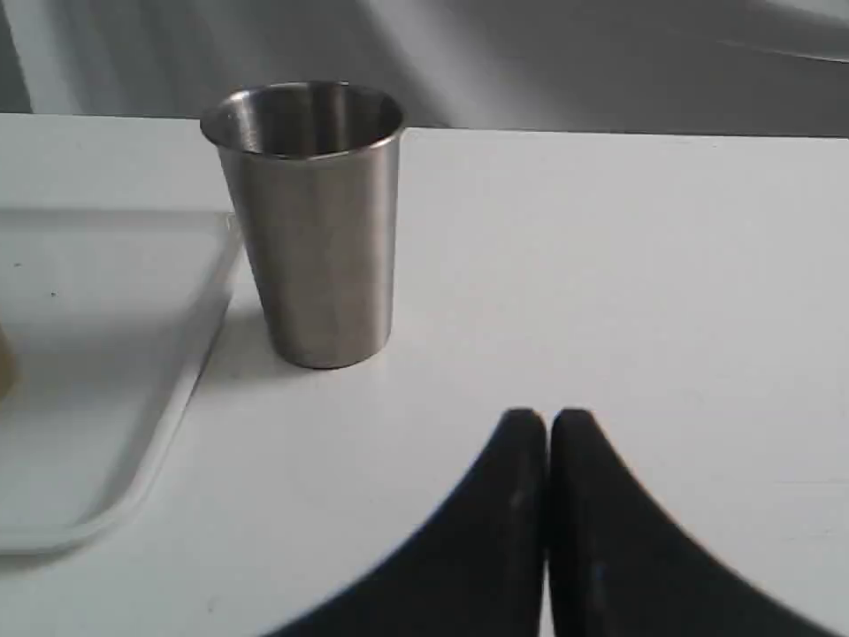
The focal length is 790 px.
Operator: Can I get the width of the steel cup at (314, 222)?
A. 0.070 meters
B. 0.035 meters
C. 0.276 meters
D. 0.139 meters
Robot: A
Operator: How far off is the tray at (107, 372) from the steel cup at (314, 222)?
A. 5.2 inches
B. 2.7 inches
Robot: A
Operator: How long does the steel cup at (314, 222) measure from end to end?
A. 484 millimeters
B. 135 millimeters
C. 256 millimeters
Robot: B
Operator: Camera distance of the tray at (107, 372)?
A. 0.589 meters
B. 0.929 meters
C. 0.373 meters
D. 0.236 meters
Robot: C
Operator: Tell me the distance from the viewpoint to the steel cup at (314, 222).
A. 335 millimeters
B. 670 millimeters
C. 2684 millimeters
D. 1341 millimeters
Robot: A
